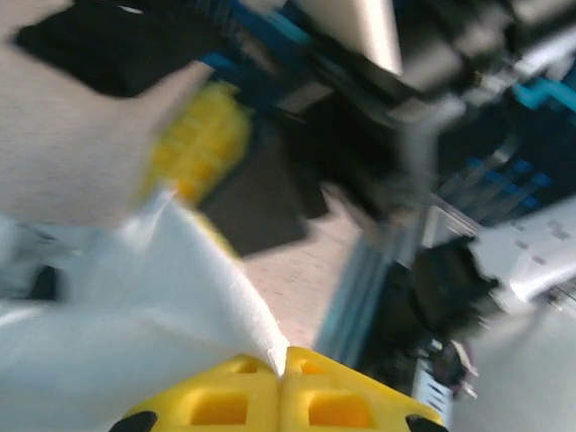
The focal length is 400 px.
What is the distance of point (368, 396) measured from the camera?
6.9 cm

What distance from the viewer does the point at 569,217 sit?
33.1 cm

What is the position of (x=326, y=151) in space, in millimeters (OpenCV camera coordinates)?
(13, -23, 141)

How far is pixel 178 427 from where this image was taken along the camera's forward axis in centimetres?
5.9

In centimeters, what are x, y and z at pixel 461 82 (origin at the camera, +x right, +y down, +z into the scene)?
(6.3, -4.9, 14.6)

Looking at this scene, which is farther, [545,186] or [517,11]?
[545,186]

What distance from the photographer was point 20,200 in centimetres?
37.3

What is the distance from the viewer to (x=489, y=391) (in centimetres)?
48.5

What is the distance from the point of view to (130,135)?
0.486 metres

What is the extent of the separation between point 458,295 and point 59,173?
0.416 meters

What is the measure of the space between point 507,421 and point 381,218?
18.53 inches

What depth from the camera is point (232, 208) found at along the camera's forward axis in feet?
0.440

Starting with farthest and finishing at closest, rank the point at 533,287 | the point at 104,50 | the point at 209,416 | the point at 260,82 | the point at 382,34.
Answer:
the point at 104,50 > the point at 533,287 > the point at 260,82 > the point at 382,34 > the point at 209,416

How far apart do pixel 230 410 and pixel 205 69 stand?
2.108 ft

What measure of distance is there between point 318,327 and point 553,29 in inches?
13.69

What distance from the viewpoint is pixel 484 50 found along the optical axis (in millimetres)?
142

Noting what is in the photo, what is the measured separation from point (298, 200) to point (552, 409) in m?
0.554

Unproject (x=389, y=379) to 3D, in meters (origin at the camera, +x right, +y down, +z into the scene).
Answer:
(0.109, 0.176, 0.423)

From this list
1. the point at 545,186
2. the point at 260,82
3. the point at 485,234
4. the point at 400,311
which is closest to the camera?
the point at 260,82

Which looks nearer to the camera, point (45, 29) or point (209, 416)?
point (209, 416)

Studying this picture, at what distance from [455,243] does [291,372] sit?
0.344 metres

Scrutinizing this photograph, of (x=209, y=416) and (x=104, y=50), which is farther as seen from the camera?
(x=104, y=50)

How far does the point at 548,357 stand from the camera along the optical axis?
0.567 meters
